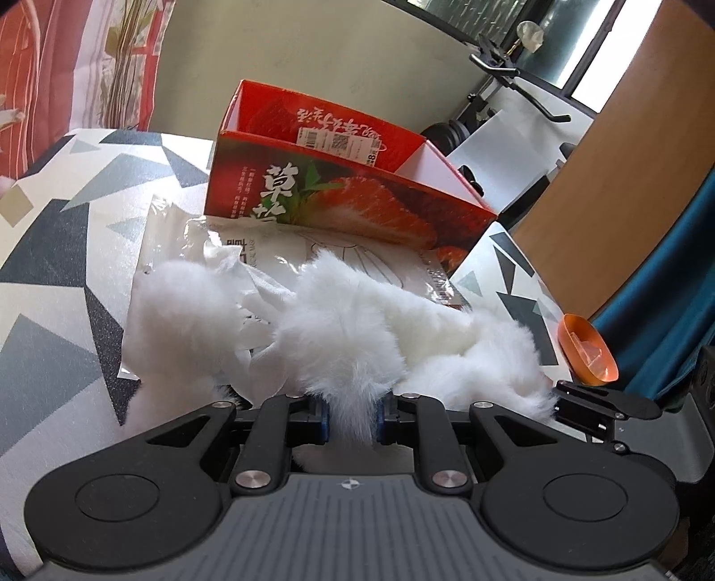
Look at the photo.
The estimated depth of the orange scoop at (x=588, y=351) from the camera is 47.7 cm.
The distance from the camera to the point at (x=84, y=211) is 27.4 cm.
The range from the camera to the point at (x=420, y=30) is 125.9 cm.
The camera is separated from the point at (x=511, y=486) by 5.3 cm.
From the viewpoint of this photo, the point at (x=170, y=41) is 100.4 cm away.
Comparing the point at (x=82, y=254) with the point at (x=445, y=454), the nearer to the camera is the point at (x=445, y=454).
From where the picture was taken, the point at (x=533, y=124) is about 127.4 cm away.
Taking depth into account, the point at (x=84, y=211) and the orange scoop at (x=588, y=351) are 76.9 cm apart.
